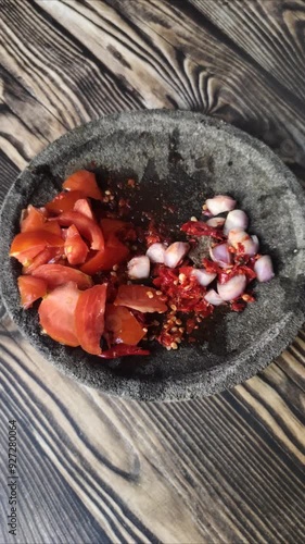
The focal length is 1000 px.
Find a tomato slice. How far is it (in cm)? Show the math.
Position in the image: (91, 318)
Edges: (88, 353), (94, 285)
Apparent size = √((94 - 88)² + (353 - 285)²) = 68 px
Actual size ≈ 4.5 cm
Depth = focal length × actual size / apparent size = 1000 × 4.5 / 68 = 66.2 cm
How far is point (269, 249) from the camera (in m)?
0.696
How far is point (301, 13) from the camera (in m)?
0.780
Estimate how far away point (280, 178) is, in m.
0.677
